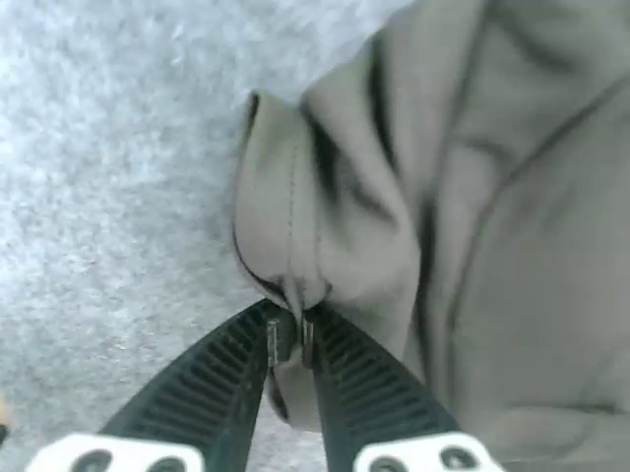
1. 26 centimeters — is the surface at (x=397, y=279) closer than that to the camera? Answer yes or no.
yes
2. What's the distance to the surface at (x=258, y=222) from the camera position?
12 centimeters
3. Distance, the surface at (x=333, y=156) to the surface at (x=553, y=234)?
7 centimeters
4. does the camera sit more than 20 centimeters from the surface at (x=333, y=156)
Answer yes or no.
no
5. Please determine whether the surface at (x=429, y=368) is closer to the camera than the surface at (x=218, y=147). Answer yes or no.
no
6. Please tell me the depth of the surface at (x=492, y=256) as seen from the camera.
13 centimeters
